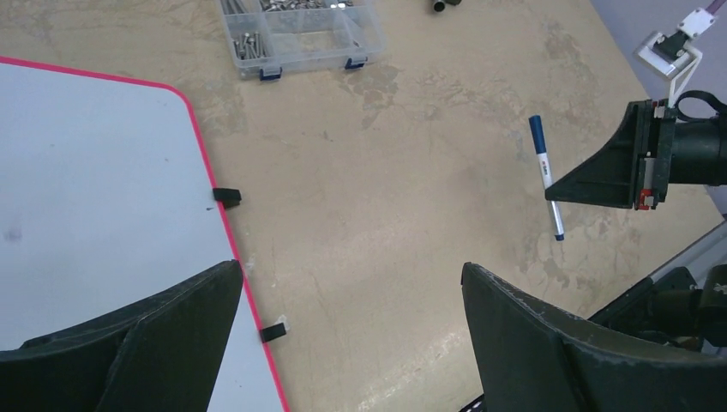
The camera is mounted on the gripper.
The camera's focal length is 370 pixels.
(1) Can you tell how far the spot at (74, 244) is from the camera?
Solution: It's about 27.6 centimetres away.
(2) quick check: the spot at (520, 149) or the spot at (659, 19) closer to cam?
Solution: Closer: the spot at (520, 149)
(3) please estimate depth for the spot at (413, 41)
Solution: I'd say 56.0 centimetres.
(4) What's the camera depth reading for the spot at (376, 195)?
Solution: Somewhere near 47.0 centimetres.
(5) Distance of the spot at (282, 272) from the lens?
Solution: Approximately 41.0 centimetres.
